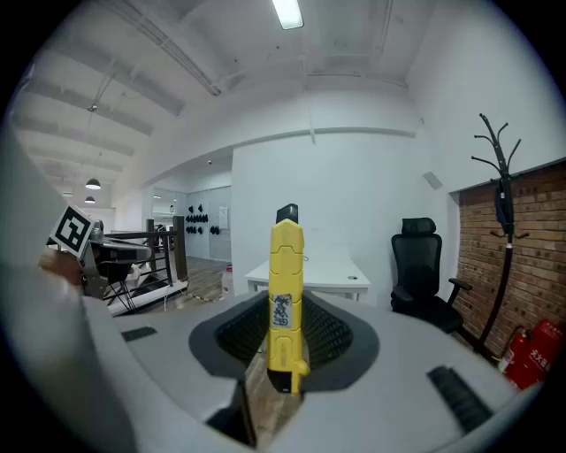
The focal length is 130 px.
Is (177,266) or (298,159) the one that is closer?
(298,159)

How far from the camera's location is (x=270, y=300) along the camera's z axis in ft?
0.33

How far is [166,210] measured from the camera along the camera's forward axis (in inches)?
177.48

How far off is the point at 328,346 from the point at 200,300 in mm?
2423

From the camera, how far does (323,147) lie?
1.34 meters

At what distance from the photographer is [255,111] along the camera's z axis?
5.020 ft

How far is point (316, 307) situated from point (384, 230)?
4.816ft

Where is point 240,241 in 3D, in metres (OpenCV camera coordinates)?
(-0.535, 0.179, 1.585)

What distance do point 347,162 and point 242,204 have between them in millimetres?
1287

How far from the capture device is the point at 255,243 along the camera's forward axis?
5.030 ft

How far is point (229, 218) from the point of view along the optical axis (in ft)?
13.23

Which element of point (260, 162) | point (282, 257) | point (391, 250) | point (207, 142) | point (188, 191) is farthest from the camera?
point (188, 191)

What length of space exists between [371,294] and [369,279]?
0.18 metres

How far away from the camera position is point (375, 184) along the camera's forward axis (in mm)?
1198

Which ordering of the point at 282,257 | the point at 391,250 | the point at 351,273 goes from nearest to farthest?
1. the point at 282,257
2. the point at 351,273
3. the point at 391,250

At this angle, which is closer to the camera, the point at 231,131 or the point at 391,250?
the point at 391,250

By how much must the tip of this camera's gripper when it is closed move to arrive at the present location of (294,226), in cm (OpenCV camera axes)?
(1.6, -5.3, 0.9)

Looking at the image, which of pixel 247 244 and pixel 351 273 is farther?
pixel 247 244

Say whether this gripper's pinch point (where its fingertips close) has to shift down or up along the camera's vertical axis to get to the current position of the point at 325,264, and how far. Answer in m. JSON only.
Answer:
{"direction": "down", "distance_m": 0.278}

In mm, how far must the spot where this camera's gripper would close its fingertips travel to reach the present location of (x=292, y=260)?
28

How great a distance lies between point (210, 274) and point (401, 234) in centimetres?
359.2

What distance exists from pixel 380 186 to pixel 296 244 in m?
1.51

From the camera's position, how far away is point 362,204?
1236 mm

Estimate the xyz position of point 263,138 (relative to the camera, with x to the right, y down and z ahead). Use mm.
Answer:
(-272, -1104, 1492)

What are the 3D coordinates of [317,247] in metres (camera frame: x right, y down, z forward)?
(0.341, 0.215, 1.346)

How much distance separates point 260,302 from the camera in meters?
0.09

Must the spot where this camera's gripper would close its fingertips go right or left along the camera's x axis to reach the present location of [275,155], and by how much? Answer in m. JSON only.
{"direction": "left", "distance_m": 0.104}
